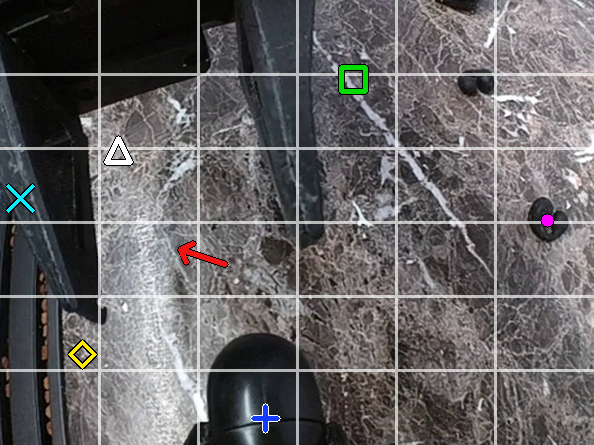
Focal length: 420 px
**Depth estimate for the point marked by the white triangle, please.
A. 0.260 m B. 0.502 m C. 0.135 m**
A.

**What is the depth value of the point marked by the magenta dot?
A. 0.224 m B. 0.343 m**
A.

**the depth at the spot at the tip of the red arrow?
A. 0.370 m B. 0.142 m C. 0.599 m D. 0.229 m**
D.

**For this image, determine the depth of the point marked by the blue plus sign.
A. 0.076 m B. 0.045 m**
A.

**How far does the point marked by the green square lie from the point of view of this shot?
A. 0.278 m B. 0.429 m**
A.

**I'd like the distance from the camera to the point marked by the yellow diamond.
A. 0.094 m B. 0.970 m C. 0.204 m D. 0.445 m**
C.

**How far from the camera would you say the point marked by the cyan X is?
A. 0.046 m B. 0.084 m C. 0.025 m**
B.

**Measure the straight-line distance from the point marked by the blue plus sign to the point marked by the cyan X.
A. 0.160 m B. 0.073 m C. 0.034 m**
B.

